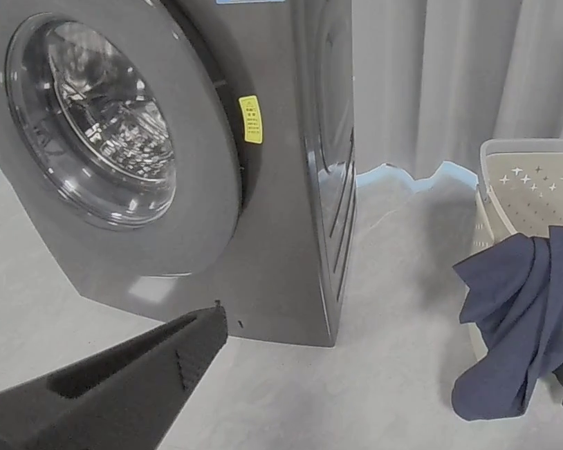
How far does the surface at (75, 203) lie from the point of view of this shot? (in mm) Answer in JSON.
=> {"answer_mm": 592}
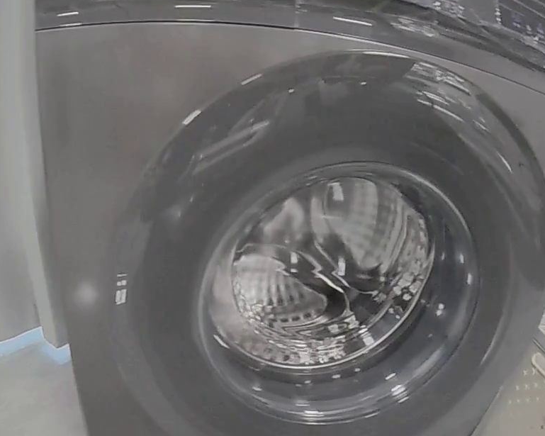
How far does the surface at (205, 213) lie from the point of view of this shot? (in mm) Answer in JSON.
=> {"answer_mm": 336}
